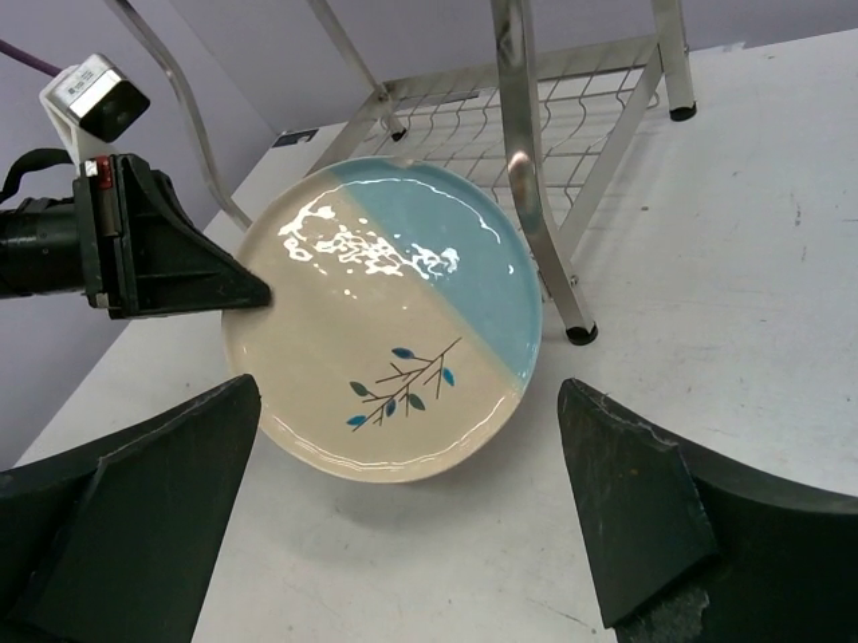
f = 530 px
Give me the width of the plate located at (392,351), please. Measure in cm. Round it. 17 cm.
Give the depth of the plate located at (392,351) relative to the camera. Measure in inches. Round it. 13 in.
